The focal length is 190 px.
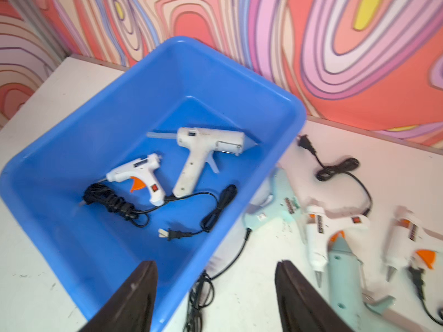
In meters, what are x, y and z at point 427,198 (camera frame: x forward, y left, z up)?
(0.379, -0.416, -0.061)

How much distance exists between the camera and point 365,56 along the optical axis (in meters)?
0.350

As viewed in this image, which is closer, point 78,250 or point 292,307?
point 292,307

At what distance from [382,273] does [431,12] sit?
0.391 m

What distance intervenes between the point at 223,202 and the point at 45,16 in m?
0.673

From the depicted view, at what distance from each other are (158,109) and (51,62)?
43.4cm

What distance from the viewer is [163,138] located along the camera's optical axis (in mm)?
428

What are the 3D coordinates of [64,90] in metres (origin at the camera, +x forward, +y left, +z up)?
(0.497, 0.426, 0.192)

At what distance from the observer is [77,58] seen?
56.2cm

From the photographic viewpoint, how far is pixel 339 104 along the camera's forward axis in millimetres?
439

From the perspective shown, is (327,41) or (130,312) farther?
(327,41)

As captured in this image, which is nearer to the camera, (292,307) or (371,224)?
(292,307)

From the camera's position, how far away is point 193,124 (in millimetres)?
445

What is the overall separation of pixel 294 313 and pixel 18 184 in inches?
14.94

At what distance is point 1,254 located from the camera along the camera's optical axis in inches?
13.35

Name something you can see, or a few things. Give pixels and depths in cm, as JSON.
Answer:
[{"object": "mint glue gun", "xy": [345, 274], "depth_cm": 29.1}]

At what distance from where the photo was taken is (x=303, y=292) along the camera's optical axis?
2.76 inches

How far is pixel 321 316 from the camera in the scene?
61 millimetres
